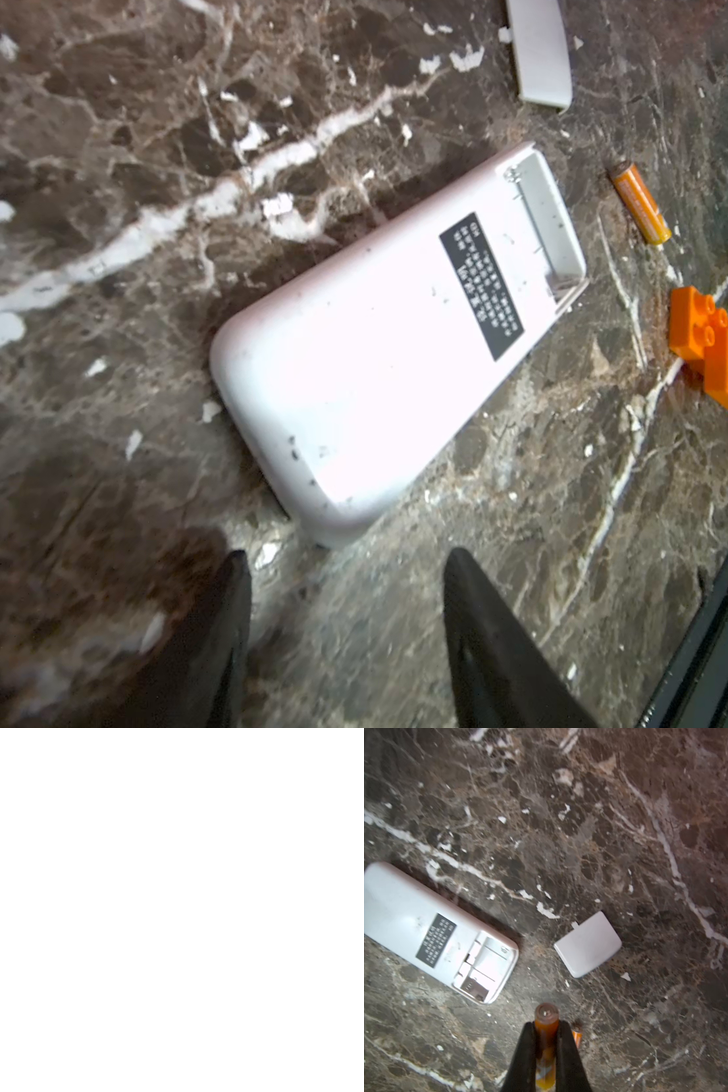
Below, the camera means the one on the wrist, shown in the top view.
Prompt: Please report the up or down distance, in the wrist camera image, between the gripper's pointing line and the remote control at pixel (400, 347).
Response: 0.034 meters up

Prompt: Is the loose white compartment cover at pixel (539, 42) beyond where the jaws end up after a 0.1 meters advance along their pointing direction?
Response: yes

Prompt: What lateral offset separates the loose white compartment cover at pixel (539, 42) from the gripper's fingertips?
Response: 0.083 meters to the right

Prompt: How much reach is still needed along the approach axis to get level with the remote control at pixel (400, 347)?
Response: 0.031 meters

